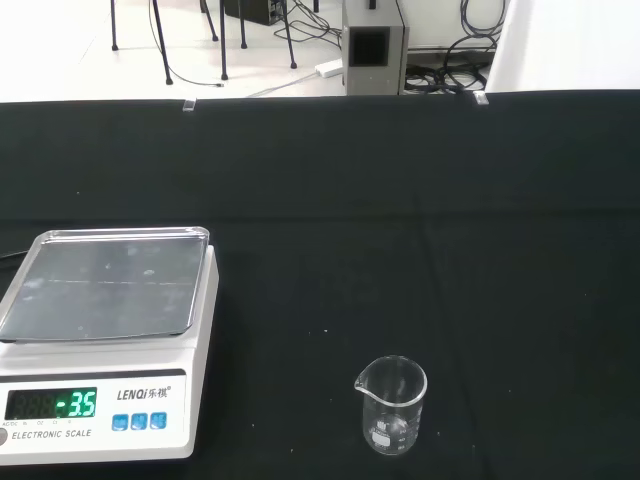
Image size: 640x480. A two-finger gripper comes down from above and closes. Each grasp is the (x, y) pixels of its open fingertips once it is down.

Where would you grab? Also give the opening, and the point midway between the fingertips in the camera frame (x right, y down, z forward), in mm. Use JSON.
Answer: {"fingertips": [[343, 391], [435, 407]], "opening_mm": 79, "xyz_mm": [57, 137, 527]}

